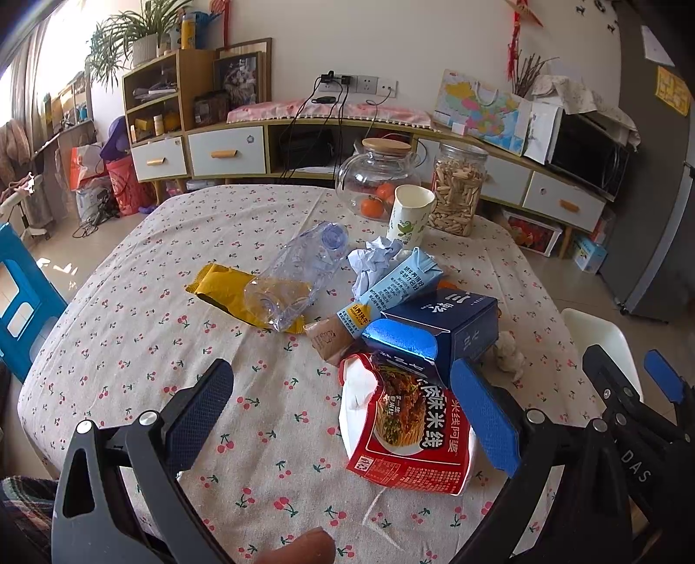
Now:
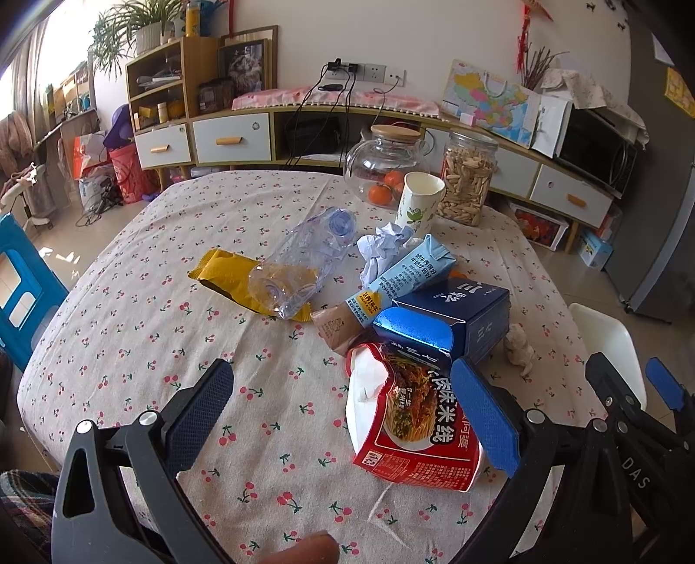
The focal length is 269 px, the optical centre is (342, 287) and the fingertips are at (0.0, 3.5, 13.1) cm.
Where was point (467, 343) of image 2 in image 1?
[453, 351]
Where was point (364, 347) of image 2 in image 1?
[355, 358]
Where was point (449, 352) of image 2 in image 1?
[434, 361]
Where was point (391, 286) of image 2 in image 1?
[380, 298]
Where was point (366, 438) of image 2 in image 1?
[358, 444]
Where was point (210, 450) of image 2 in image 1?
[209, 457]
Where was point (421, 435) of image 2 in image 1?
[411, 440]
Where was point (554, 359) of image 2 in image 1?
[545, 365]
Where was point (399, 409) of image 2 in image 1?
[389, 415]
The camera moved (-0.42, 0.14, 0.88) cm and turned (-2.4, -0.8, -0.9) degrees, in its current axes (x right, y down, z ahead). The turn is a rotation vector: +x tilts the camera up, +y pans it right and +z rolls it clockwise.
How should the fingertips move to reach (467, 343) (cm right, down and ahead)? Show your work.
Same point in image 1: (453, 351)
Lens distortion: too large to triangulate
Estimated depth ≈ 14.6 cm
Right of the camera ≈ 7.5 cm
Down from the camera ≈ 3.4 cm
From the fingertips = (right, down, depth) − fingertips = (7.5, 3.4, 14.6) − (0.0, 3.5, 13.1) = (7.5, -0.1, 1.5) cm
Would closing now pinch that exact spot? no
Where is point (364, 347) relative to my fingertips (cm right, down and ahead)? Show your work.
Same point in image 1: (355, 358)
Lens distortion: small
Without the rotation = (355, 358) rotated by (2.4, 0.8, 0.9) degrees = (358, 346)
Disparity in x = 358 − 364 = -6 px, too small to triangulate
Estimated depth ≈ 18.8 cm
Right of the camera = (x − centre x) × depth / focal length = (364 − 342) × 18.8 / 269 = 1.5 cm
Down from the camera = (y − centre y) × depth / focal length = (347 − 287) × 18.8 / 269 = 4.2 cm
From the fingertips = (right, down, depth) − fingertips = (1.5, 4.2, 18.8) − (0.0, 3.5, 13.1) = (1.5, 0.7, 5.7) cm
Would closing now pinch that exact spot? no
